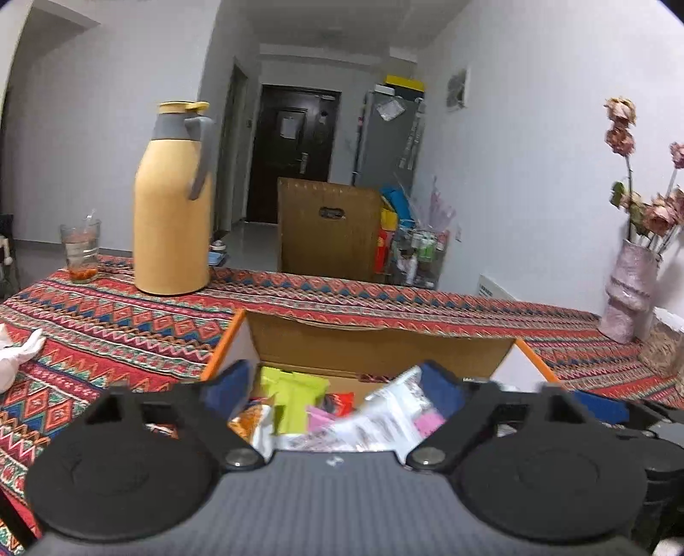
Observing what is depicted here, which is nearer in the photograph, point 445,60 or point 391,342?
point 391,342

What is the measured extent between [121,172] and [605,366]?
326.9 cm

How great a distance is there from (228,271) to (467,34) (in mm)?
2451

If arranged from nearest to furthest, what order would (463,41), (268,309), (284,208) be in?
1. (268,309)
2. (284,208)
3. (463,41)

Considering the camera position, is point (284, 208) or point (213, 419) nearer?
point (213, 419)

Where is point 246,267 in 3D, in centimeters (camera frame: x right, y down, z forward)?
(-82.9, -16.4, 288.3)

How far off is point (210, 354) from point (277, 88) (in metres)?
4.830

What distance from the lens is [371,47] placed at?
3291mm

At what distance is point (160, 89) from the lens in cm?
203.4

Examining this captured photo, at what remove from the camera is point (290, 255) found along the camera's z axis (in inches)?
44.01

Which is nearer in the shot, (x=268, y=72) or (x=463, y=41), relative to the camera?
(x=463, y=41)

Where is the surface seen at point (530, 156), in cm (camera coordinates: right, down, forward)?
(87.4, -58.1, 116.3)

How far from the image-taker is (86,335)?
12.66 inches

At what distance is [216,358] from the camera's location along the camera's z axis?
234 millimetres

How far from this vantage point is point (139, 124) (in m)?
2.126

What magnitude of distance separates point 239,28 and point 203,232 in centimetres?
340.9

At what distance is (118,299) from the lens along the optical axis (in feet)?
1.395

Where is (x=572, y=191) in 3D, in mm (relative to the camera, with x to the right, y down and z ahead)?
(871, -347, 907)

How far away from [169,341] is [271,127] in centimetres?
468.8

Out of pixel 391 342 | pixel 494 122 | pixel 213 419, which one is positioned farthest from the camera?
pixel 494 122

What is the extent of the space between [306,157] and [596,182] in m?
4.269

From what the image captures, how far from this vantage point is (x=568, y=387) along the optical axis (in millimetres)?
369

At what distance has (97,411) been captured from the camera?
6.7 cm
